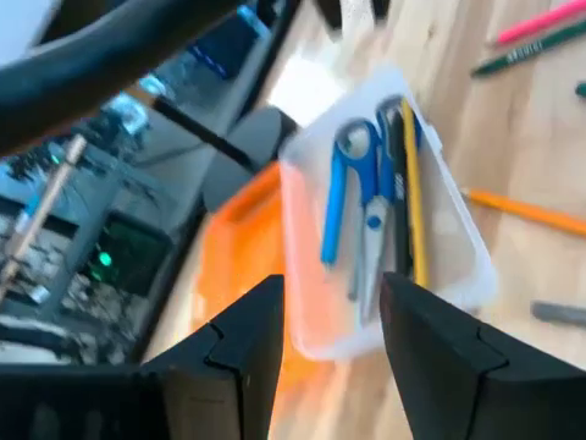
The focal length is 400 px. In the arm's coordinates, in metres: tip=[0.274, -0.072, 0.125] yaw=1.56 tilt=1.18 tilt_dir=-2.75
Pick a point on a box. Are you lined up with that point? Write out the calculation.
Box: pixel (386, 238)
Spot straight below the gripper: (520, 393)
Gap right in the image ≈ -0.055 m
Gap up in the image ≈ 0.116 m
Image right, in the arm's axes = (cos(yaw), sin(yaw)) = (cos(1.56), sin(1.56)) = (0.011, 1.000)
Image up, in the arm's axes = (-sin(yaw), cos(yaw)) = (-1.000, 0.011)
Move = gap right · image right + gap up · image up = -0.055 · (0.011, 1.000) + 0.116 · (-1.000, 0.011) = (-0.117, -0.054) m
Goal = tip + move = (0.274, -0.072) + (-0.117, -0.054) = (0.157, -0.126) m
Length of the move = √((-0.117)² + (-0.054)²) = 0.129 m
Lined up (within 0.02 m)? 0.129 ≥ 0.02, so no
